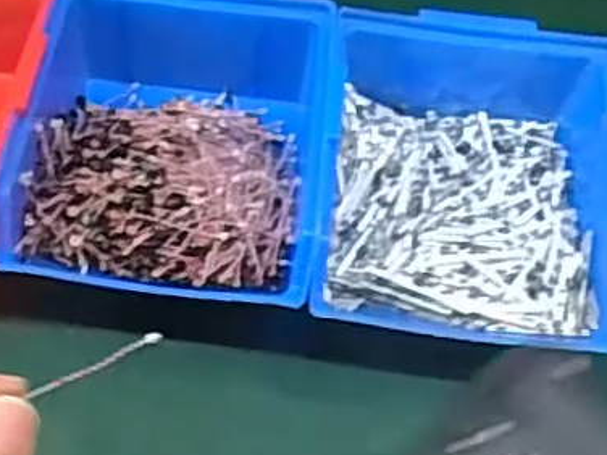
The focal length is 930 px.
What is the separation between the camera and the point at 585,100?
42.9cm

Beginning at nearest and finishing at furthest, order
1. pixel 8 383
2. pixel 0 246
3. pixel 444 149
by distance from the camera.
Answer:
pixel 8 383 → pixel 0 246 → pixel 444 149

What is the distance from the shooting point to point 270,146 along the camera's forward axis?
417mm

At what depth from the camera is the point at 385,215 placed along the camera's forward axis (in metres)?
0.403

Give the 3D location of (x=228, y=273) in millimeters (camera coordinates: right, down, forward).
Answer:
(-29, 18, 362)

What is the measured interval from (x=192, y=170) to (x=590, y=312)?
167mm

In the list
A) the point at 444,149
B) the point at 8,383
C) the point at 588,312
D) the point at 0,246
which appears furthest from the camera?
the point at 444,149

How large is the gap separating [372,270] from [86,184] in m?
0.123

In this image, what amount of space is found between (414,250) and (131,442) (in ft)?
0.461

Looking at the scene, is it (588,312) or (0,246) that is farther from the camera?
(588,312)

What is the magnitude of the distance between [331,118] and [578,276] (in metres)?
0.119

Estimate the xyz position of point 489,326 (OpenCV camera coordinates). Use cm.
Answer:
(7.3, 3.9, 37.5)

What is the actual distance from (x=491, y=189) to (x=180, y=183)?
134mm

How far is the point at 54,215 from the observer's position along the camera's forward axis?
1.173 ft

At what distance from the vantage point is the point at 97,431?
14.18 inches

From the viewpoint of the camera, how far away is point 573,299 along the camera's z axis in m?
0.383

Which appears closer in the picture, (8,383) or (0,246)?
(8,383)

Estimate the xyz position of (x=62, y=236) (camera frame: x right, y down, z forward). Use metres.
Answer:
(-0.095, 0.003, 0.359)

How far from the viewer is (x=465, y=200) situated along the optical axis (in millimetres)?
406

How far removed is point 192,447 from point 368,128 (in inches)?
6.35

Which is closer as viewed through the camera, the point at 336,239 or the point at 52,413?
the point at 52,413

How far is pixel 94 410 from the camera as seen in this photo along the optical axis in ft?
1.184

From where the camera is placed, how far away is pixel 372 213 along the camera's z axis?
1.319 feet
